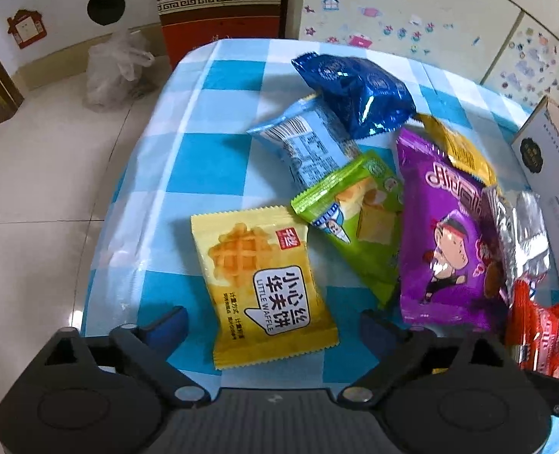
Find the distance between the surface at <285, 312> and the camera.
Estimated at 13.8 cm.

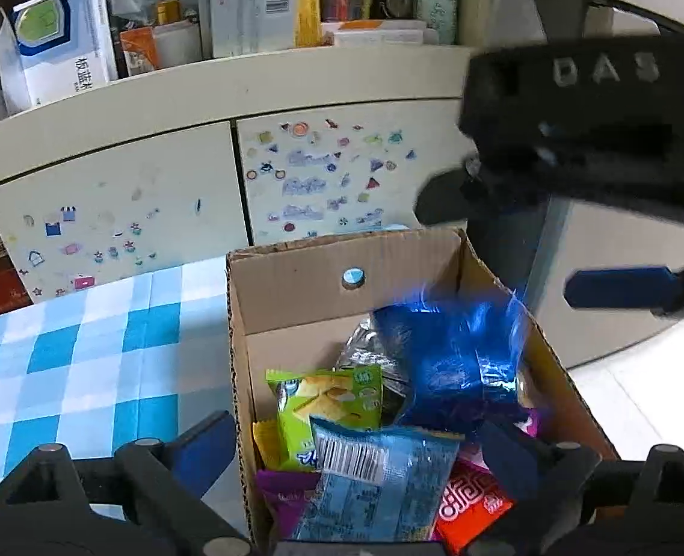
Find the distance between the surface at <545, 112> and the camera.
Estimated at 6.8 cm.

